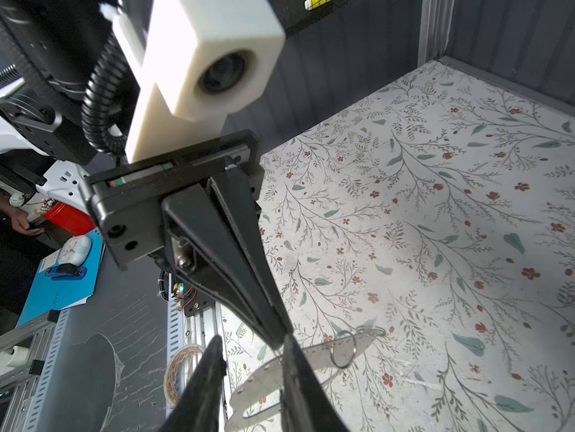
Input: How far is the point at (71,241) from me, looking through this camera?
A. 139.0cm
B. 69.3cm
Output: B.
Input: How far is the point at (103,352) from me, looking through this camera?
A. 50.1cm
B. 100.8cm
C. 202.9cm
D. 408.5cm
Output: A.
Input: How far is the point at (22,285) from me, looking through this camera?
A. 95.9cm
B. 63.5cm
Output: A.
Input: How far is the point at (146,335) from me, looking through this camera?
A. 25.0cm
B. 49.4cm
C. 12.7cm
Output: B.
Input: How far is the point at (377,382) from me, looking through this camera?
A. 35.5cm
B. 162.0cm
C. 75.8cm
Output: A.
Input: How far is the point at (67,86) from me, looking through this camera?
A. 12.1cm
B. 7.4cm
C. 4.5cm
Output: A.
